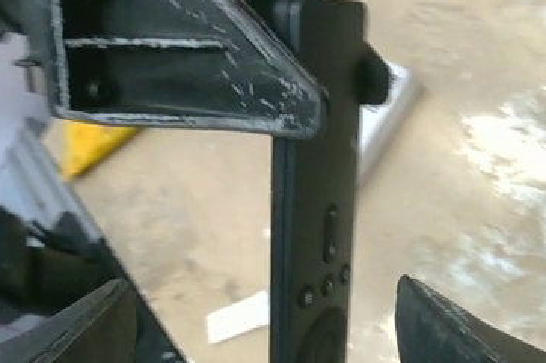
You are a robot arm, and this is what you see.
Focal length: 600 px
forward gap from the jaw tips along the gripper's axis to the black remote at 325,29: 6.7 cm
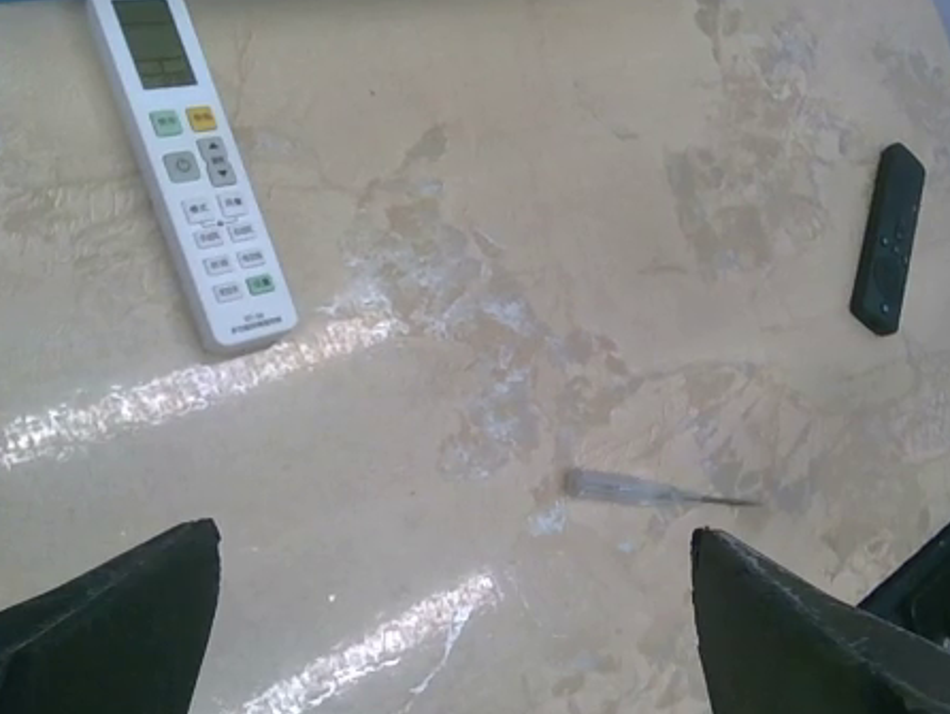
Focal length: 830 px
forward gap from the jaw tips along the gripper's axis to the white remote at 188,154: 20.5 cm
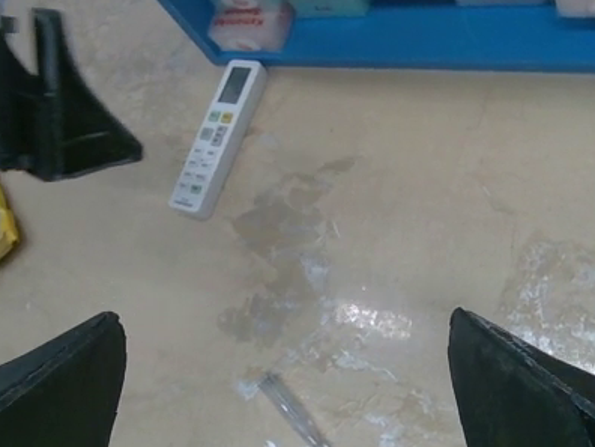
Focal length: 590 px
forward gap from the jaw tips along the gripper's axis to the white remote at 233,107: 34.7 cm
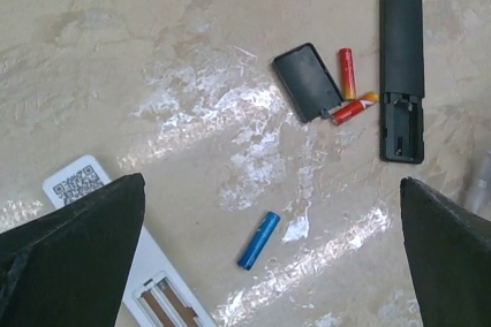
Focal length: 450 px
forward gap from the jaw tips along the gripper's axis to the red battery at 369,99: 17.0 cm
